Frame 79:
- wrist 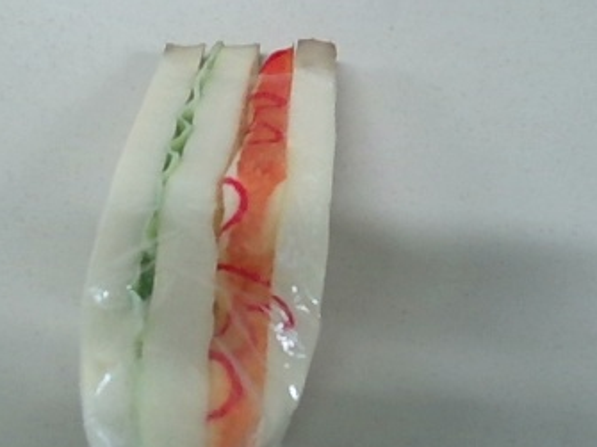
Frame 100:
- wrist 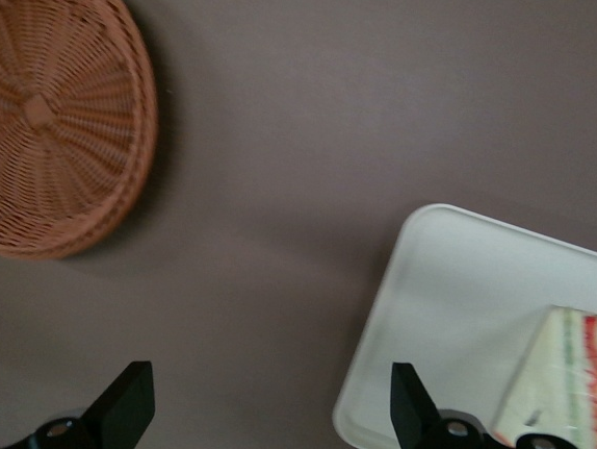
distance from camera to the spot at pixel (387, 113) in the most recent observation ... 36.6 centimetres
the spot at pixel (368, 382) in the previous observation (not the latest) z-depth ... 22.9 centimetres
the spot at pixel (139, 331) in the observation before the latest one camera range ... 12.5 centimetres
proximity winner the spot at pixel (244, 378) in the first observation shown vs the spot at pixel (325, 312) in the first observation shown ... the spot at pixel (244, 378) in the first observation shown
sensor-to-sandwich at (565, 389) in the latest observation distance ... 36.7 centimetres
